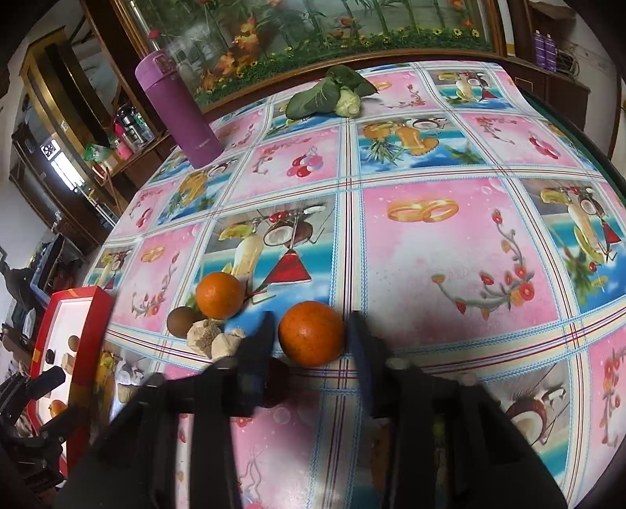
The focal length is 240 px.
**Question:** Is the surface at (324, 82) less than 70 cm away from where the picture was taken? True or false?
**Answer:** True.

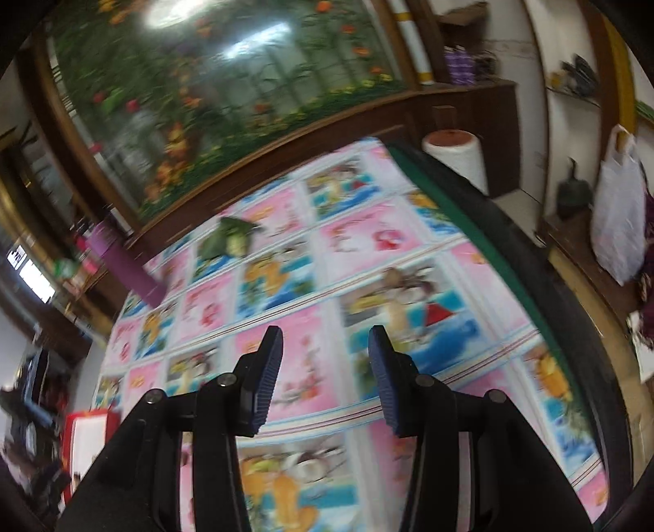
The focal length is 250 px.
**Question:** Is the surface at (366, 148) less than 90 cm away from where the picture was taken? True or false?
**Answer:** True.

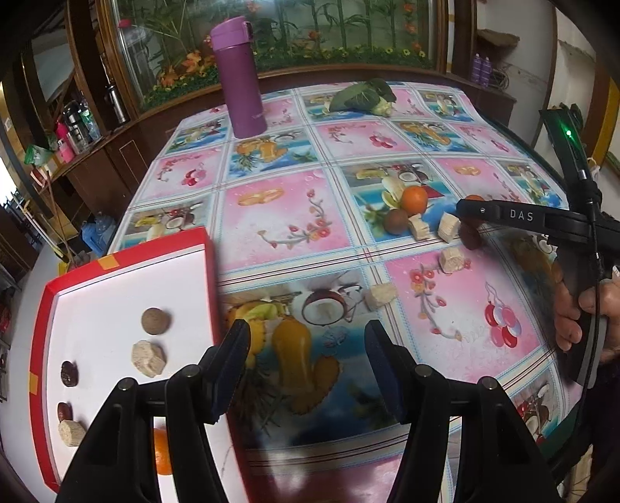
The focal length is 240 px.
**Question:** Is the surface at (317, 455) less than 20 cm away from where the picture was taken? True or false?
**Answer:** True.

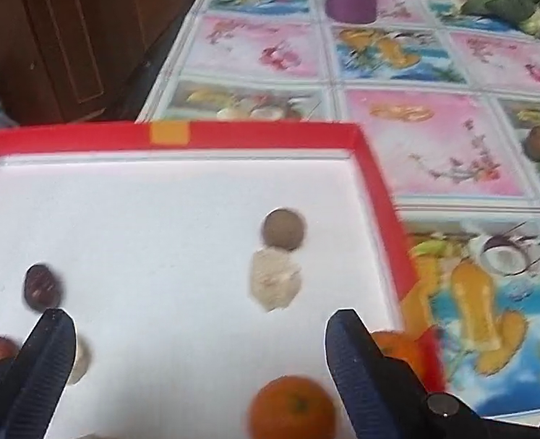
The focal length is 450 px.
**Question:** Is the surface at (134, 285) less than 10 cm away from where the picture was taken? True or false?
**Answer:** False.

